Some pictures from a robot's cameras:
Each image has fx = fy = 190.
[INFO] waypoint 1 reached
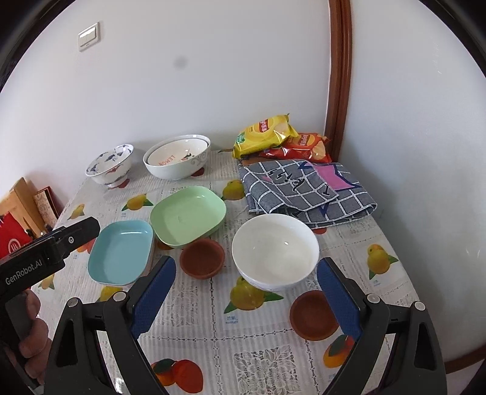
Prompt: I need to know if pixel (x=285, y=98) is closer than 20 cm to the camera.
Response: no

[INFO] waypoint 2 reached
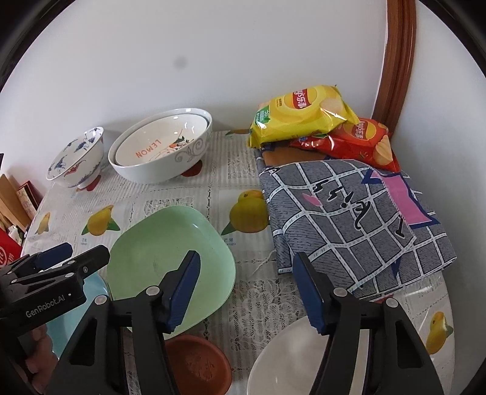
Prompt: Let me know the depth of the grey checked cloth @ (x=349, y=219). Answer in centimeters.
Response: ~20 cm

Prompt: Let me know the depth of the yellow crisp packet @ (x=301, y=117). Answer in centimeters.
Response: ~26 cm

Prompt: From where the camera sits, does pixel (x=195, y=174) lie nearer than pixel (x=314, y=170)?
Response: no

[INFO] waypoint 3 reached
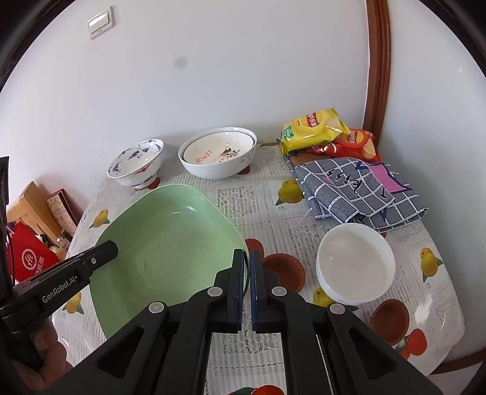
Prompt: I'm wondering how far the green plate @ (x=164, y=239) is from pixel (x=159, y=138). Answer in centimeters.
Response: ~47 cm

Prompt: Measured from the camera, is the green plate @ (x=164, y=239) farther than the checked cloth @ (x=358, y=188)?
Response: no

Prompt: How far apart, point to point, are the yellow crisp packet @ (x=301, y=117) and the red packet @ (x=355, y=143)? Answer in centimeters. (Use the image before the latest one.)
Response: ~10 cm

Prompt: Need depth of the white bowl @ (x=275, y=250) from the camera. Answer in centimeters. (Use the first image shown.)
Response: ~30 cm

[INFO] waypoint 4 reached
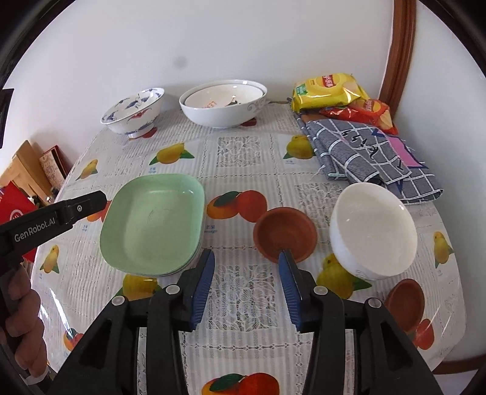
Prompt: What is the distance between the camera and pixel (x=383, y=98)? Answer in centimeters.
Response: ~42 cm

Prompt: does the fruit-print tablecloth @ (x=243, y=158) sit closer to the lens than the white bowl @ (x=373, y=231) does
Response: no

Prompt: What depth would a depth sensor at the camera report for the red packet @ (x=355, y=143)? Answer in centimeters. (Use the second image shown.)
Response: ~26 cm

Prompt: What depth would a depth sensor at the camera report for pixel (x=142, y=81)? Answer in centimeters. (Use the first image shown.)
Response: ~42 cm

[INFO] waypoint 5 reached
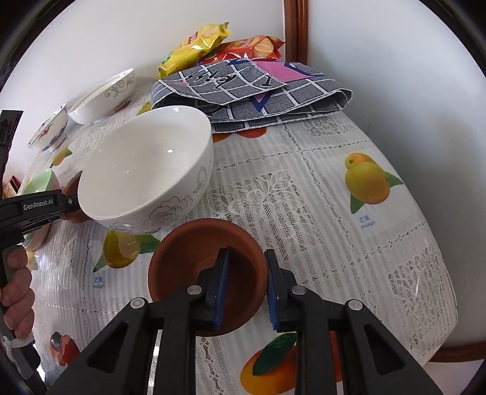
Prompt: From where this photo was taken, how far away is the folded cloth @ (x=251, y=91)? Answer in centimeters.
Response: ~21 cm

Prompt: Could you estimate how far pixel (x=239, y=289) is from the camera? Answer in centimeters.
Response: ~10 cm

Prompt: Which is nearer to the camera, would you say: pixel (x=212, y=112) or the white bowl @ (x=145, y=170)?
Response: the white bowl @ (x=145, y=170)

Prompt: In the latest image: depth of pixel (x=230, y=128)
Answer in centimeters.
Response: ~20 cm

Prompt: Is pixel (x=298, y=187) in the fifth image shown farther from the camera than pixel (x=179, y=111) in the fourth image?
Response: no

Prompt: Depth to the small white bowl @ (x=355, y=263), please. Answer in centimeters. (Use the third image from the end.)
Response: ~25 cm

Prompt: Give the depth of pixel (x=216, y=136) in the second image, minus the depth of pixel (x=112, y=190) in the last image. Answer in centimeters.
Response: 24 cm

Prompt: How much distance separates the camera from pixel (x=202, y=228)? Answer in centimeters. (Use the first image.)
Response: ~35 cm

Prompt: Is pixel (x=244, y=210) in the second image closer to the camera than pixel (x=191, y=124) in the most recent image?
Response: no

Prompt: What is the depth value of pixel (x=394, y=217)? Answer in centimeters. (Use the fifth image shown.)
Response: ~14 cm

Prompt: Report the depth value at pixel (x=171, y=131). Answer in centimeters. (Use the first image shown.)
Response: ~55 cm

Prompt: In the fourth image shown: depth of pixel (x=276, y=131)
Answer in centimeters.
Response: ~36 cm

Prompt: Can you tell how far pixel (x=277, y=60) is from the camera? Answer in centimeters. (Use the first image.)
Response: ~45 cm

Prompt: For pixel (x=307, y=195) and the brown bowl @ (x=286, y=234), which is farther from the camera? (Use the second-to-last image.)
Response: pixel (x=307, y=195)

